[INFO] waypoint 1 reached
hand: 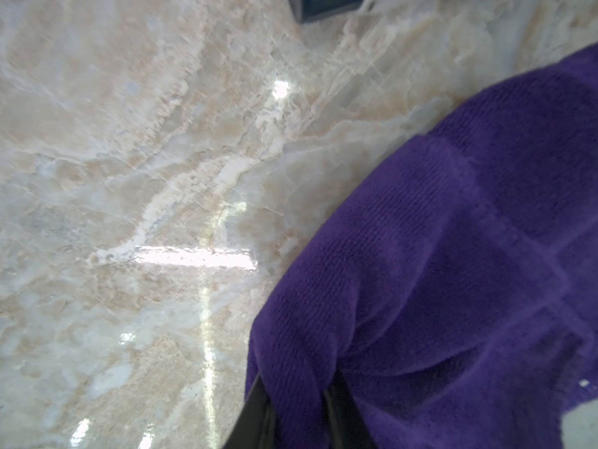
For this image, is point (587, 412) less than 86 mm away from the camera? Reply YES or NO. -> NO
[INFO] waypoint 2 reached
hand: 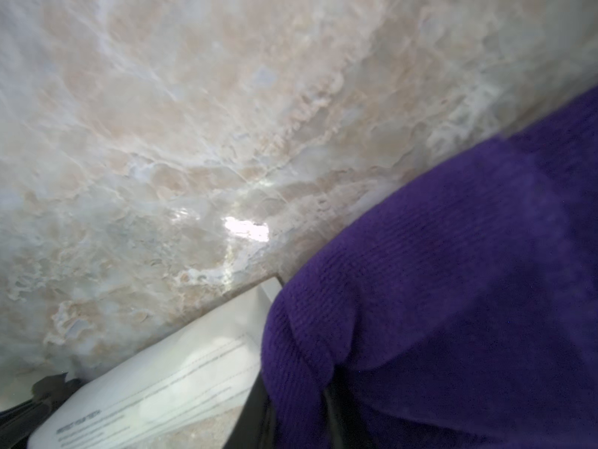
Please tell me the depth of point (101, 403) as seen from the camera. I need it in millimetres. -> 117 mm.
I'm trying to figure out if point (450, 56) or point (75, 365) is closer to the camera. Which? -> Closer: point (450, 56)
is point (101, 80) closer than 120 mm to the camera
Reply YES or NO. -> YES
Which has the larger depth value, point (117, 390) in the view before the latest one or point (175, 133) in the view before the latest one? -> Point (117, 390) in the view before the latest one is further.
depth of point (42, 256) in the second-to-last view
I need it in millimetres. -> It's roughly 123 mm from the lens.
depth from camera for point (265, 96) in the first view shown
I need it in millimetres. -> Roughly 99 mm from the viewpoint.
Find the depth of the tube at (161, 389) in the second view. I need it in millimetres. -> Looks like 111 mm.
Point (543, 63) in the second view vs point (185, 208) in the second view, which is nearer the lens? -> It looks like point (543, 63) in the second view is nearer.
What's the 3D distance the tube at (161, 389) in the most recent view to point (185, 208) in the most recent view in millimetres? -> Approximately 77 mm.
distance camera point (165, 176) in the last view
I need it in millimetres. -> It's about 88 mm away.
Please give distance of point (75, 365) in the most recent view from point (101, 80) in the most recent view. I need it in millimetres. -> It's about 141 mm.
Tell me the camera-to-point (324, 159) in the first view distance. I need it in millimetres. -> Depth: 106 mm.
